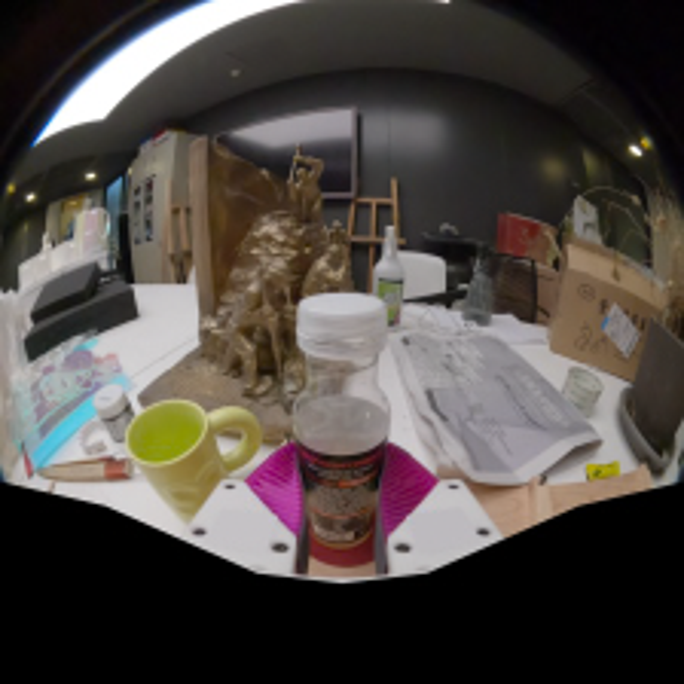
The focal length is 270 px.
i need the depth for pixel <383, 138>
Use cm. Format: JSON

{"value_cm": 173.6}

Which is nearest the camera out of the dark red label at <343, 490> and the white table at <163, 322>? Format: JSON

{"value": "dark red label"}

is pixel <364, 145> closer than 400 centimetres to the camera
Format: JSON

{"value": true}

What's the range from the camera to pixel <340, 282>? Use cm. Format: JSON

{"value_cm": 39.7}

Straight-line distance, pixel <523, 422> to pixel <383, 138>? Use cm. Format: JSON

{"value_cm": 231.3}

